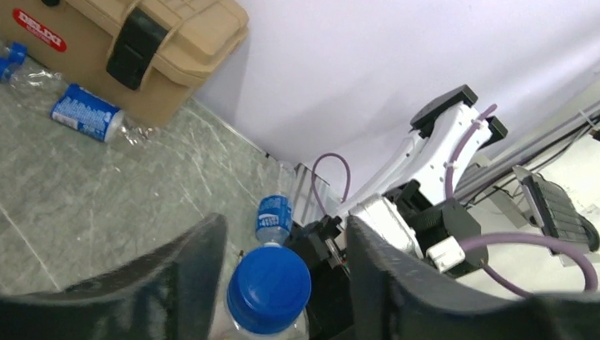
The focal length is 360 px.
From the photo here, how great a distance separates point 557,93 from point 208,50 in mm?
666

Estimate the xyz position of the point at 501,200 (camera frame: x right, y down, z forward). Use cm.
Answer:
(46.0, 7.0, 81.3)

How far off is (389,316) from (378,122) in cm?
72.8

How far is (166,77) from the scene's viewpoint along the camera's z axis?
510mm

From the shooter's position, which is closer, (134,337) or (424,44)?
(134,337)

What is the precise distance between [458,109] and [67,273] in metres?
0.530

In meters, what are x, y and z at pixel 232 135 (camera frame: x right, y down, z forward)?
(-0.144, -0.073, 0.770)

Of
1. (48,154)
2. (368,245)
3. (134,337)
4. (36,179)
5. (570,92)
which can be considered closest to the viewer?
(134,337)

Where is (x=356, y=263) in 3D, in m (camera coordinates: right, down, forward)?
(0.018, 0.030, 0.114)

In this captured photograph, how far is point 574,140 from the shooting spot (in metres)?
0.678

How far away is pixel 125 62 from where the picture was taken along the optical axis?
0.494 meters

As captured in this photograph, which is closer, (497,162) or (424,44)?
(424,44)

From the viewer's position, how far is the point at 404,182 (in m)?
0.403

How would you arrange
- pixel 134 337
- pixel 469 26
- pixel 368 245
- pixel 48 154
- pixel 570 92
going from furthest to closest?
pixel 570 92
pixel 469 26
pixel 48 154
pixel 368 245
pixel 134 337

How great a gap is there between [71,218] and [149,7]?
0.292 meters

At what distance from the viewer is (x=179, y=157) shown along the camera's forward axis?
63.5cm

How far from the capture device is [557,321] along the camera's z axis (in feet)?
0.105

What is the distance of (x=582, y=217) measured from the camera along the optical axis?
2.907 feet

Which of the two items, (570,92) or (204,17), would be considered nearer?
(204,17)

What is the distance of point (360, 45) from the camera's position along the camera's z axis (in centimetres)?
68.6

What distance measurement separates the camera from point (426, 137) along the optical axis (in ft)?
1.800

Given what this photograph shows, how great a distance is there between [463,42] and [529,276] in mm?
957

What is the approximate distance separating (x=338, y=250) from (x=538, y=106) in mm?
654
